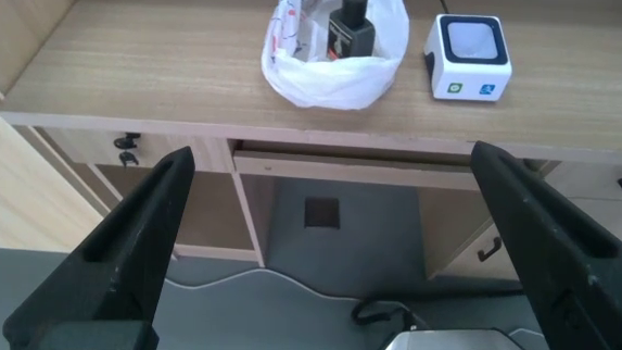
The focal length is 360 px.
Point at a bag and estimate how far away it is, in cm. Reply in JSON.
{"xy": [342, 84], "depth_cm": 44.0}
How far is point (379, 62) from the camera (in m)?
0.43
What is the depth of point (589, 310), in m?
0.08
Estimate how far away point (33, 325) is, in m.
0.07
